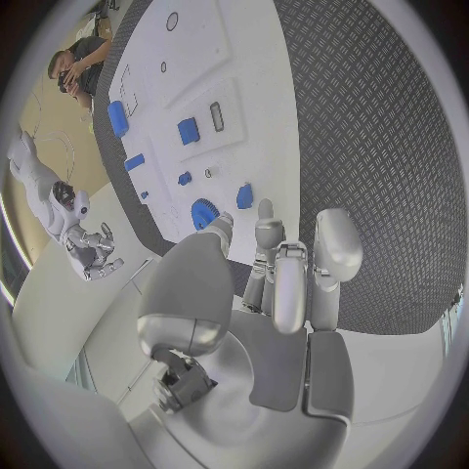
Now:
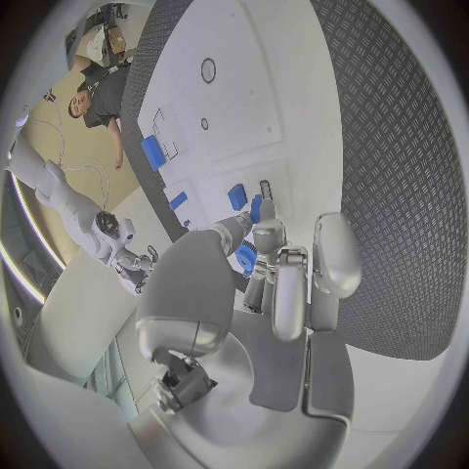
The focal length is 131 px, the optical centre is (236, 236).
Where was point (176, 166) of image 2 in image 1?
[136, 125]
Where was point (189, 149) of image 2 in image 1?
[149, 101]
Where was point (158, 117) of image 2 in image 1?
[125, 74]
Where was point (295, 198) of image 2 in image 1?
[247, 117]
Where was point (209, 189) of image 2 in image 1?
[165, 140]
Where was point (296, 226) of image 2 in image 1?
[251, 153]
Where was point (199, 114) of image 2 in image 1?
[160, 60]
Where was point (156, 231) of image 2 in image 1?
[124, 230]
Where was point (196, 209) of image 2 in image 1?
[153, 171]
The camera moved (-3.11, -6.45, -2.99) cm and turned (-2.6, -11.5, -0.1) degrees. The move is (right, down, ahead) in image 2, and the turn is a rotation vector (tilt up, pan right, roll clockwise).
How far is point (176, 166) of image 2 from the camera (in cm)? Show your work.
In image 1: (136, 125)
Lens distortion: too large to triangulate
Depth ≈ 23.7 cm
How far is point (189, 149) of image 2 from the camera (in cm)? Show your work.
In image 1: (149, 101)
Lens distortion: too large to triangulate
Depth ≈ 18.5 cm
